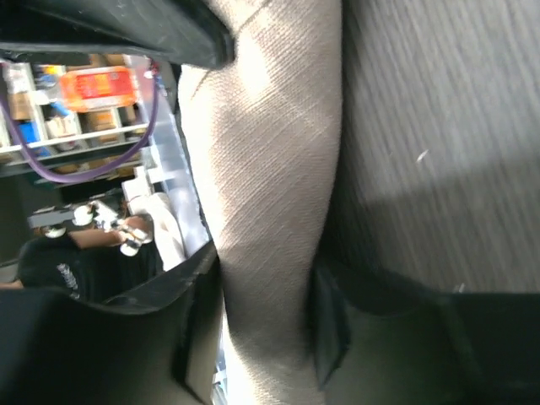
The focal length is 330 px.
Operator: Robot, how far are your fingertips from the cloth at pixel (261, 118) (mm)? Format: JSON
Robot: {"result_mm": 69}
